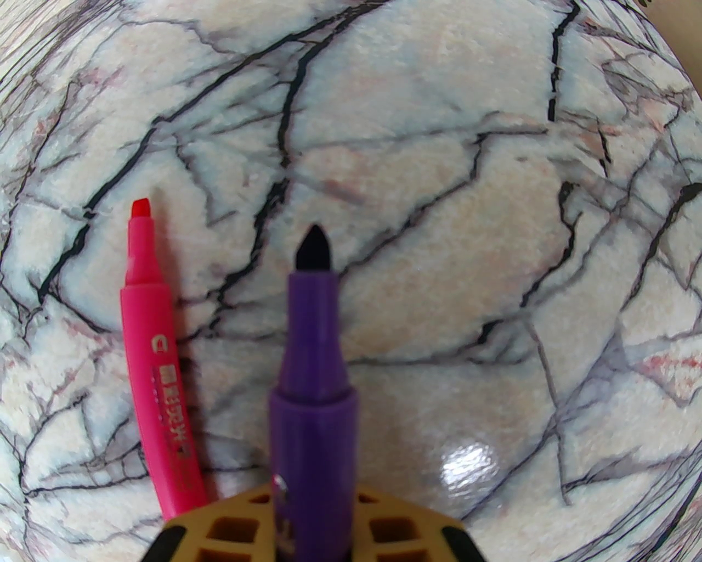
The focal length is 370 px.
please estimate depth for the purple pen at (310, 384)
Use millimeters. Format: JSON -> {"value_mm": 53}
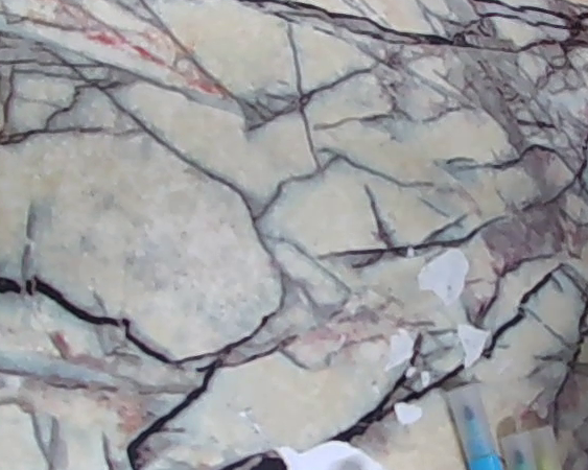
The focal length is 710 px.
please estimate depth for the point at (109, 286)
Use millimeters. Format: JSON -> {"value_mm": 258}
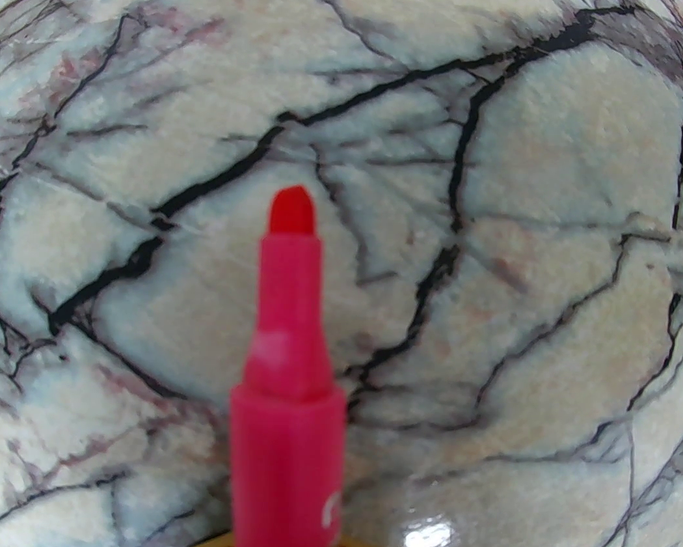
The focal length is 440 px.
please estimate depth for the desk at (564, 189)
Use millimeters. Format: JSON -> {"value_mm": 108}
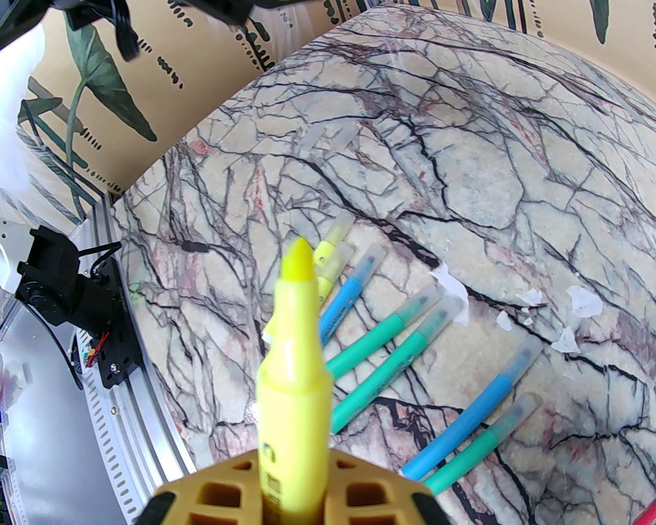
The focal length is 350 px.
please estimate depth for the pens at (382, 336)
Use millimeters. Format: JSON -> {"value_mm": 240}
